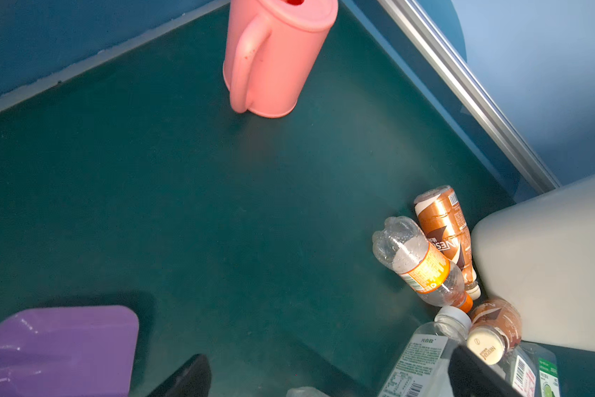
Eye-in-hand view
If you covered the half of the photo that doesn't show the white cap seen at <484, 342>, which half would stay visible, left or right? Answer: Right
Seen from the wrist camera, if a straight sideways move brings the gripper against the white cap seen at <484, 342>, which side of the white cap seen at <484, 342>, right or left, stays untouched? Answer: Right
